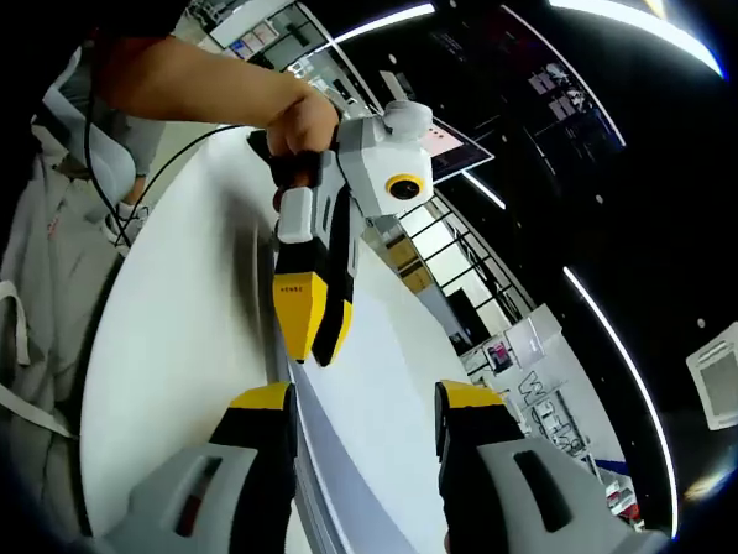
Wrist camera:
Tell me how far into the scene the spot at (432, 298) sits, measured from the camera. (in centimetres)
508.2
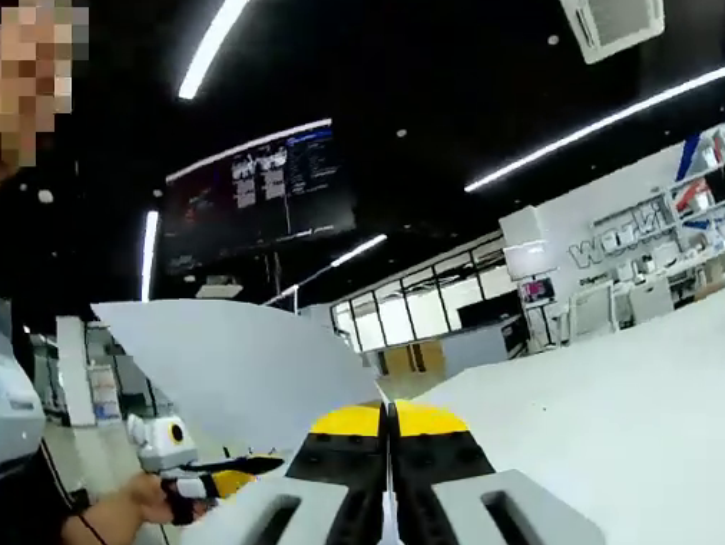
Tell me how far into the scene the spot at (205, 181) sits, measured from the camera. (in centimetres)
82.6
